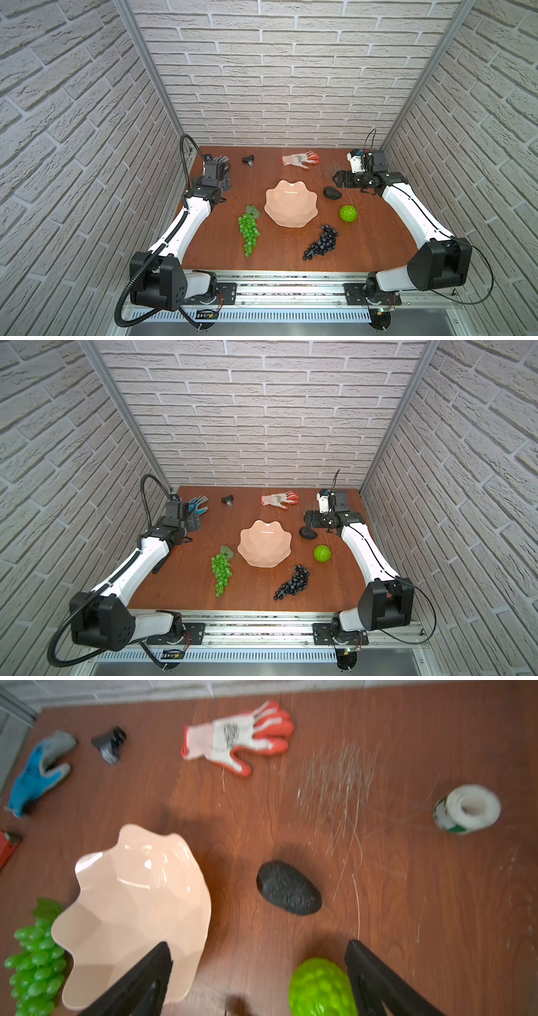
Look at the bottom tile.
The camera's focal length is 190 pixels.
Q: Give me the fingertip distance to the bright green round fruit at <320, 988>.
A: The gap is 14.7 centimeters.
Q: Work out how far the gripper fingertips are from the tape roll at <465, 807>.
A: 30.0 centimeters, roughly.
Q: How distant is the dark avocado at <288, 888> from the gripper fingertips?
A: The gap is 14.5 centimeters.
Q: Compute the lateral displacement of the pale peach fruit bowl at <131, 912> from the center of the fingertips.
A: Looks like 22.7 centimeters left.
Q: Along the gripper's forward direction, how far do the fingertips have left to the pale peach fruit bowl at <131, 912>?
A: 17.9 centimeters more.
